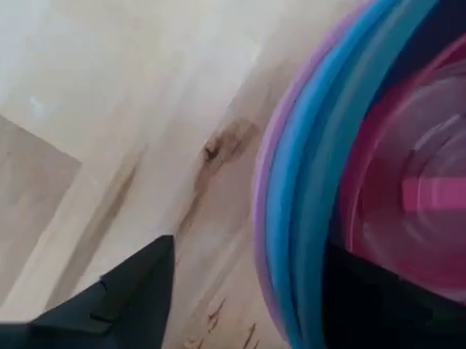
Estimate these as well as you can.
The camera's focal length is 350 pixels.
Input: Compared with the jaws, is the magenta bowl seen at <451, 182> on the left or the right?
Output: right
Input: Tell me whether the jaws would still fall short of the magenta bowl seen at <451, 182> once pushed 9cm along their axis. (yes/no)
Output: No.
